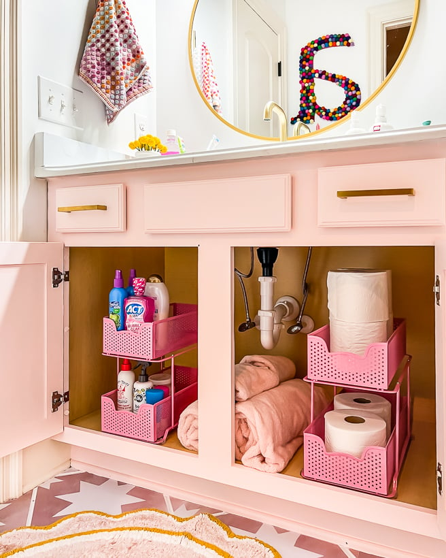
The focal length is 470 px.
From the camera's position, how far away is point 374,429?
113cm

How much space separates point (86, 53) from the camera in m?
1.61

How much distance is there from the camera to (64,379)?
148 cm

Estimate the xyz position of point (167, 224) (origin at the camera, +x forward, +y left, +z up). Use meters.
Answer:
(1.25, 0.15, 0.15)

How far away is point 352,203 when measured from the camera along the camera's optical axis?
102 centimetres

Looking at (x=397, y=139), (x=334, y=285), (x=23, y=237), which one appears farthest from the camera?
(x=23, y=237)

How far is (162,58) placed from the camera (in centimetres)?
199

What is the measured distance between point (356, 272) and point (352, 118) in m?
0.58

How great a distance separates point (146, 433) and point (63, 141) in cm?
95

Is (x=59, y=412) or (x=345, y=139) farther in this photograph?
(x=59, y=412)

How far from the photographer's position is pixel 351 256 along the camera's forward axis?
1.57m

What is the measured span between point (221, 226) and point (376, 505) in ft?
2.41

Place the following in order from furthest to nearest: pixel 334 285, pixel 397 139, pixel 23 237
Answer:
pixel 23 237 → pixel 334 285 → pixel 397 139

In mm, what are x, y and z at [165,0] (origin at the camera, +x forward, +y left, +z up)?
(1964, 242, 1175)

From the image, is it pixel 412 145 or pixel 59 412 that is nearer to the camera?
pixel 412 145

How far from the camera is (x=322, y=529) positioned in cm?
117

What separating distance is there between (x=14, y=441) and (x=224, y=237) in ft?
2.66

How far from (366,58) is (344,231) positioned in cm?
83

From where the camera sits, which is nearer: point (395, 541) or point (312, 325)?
point (395, 541)

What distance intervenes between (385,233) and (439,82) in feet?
2.52

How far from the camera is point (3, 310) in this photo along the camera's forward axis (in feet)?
4.11

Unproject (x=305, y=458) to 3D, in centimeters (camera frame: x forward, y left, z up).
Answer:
(115, -20, -44)

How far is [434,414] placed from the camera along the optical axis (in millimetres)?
1480
